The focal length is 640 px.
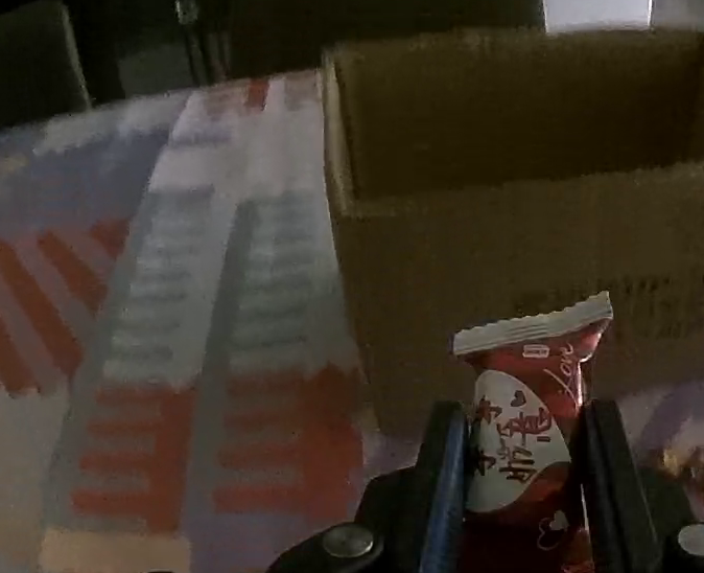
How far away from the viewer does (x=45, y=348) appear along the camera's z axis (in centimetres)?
42.4

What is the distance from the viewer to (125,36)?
4.941 feet

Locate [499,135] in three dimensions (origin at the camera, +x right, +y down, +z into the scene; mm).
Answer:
(86, -90, 367)

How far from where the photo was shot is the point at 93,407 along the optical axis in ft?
1.247

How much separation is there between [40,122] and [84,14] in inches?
37.95

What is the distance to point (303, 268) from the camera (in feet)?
1.453

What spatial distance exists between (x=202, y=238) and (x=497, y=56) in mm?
261

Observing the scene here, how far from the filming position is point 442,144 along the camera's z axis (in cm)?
36.9

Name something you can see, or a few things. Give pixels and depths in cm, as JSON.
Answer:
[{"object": "open cardboard box", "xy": [563, 218], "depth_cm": 23.1}, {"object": "small red snack packet", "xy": [532, 437], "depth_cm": 10.6}, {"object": "desk", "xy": [8, 385], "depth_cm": 40.5}]

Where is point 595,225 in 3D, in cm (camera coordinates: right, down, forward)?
(9.3, -2.4, 23.4)

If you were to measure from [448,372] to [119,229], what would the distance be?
1.094 feet

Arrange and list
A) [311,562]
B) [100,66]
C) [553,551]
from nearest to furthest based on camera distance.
1. [311,562]
2. [553,551]
3. [100,66]

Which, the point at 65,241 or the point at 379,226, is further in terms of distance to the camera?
the point at 65,241

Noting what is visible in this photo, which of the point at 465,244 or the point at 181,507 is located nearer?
the point at 465,244

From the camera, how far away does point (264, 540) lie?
303 mm

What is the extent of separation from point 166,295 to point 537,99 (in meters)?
0.279

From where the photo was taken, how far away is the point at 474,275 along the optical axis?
251mm

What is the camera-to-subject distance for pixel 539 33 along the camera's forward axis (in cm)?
32.5
